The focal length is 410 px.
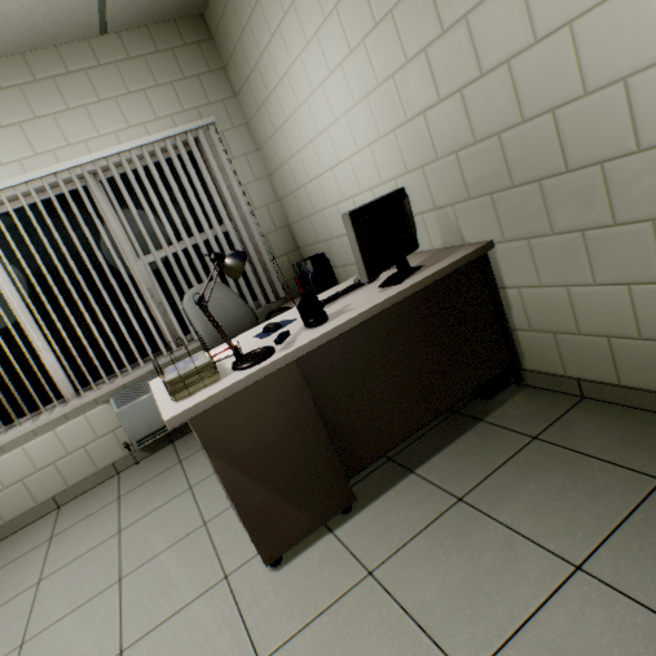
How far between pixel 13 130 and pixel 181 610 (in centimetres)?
347

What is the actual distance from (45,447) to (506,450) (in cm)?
335

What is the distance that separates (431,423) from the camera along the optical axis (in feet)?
8.06

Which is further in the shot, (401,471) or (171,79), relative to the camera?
(171,79)

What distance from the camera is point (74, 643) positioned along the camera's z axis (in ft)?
5.97

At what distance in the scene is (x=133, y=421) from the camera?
3.36 meters

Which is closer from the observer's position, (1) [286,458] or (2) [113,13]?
(1) [286,458]

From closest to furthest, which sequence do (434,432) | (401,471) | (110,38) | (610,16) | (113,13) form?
(610,16)
(401,471)
(434,432)
(113,13)
(110,38)

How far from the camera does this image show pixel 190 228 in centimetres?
378

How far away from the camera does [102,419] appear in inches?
133

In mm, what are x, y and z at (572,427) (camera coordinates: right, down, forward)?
(1120, 462, 2022)

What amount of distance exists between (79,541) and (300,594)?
1.86 meters

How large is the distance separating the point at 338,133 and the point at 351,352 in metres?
1.67

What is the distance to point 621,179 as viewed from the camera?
1.63 meters

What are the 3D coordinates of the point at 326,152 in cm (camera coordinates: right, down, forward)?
(-2, -128, 303)

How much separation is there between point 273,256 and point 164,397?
2330 millimetres

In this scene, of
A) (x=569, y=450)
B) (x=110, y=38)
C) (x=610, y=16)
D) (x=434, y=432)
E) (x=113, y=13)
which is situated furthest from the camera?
(x=110, y=38)

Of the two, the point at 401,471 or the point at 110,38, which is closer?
the point at 401,471

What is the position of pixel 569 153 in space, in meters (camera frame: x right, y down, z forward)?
(0.95, -0.69, 1.73)

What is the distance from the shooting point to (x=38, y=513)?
3163mm

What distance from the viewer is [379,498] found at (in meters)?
2.02

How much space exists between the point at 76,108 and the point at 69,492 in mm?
3126

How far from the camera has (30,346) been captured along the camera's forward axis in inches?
127
